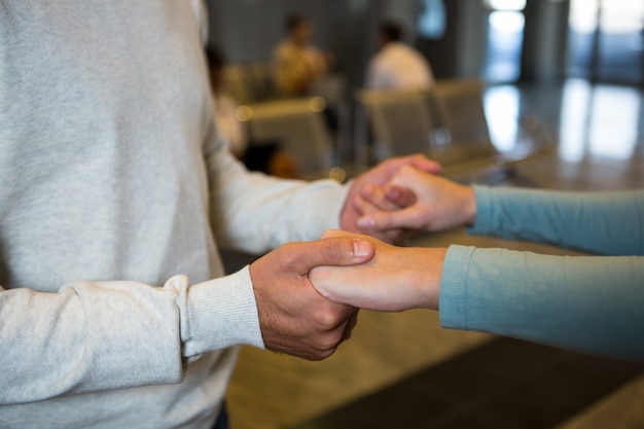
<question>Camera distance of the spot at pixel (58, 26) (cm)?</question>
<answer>102.5 cm</answer>
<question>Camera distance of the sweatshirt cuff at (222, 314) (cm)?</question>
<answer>101.9 cm</answer>
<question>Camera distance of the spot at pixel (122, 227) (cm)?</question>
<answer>106.1 cm</answer>
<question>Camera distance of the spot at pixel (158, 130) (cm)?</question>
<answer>110.1 cm</answer>
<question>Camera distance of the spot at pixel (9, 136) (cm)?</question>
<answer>98.6 cm</answer>
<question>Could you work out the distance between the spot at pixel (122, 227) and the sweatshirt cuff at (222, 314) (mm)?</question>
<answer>136 mm</answer>
